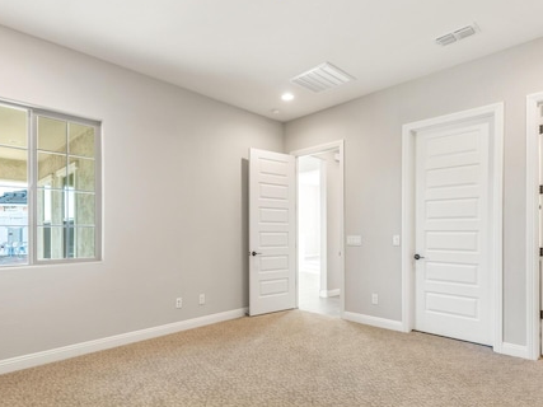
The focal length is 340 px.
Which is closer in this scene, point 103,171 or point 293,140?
point 103,171

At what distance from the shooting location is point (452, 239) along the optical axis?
146 inches

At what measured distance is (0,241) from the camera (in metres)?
2.93

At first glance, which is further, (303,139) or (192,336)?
(303,139)

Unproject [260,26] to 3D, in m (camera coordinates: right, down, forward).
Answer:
(-0.10, -1.51, 3.01)

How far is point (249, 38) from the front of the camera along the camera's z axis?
10.5 ft

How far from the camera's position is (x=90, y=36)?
3.15 metres

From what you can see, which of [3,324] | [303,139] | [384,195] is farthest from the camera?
[303,139]

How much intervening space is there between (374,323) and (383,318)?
14cm

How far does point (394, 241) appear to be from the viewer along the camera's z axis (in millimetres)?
4062

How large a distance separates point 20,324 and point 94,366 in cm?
73

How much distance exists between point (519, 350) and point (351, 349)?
60.1 inches

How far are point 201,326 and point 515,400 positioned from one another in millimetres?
3193

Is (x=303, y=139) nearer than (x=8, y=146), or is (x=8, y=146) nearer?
(x=8, y=146)

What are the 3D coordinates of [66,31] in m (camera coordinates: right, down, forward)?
(-1.80, -1.50, 3.07)

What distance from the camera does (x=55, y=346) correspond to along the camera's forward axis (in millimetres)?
3045

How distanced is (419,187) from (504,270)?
4.06 ft

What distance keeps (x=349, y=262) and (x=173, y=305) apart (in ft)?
7.60

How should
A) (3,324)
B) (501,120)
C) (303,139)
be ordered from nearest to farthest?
(3,324)
(501,120)
(303,139)

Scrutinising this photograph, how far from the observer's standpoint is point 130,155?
12.2ft

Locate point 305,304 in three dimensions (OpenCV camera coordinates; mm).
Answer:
(565, 1670, 5467)

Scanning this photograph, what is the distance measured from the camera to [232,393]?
2.41m

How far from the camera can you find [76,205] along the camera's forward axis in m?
3.44
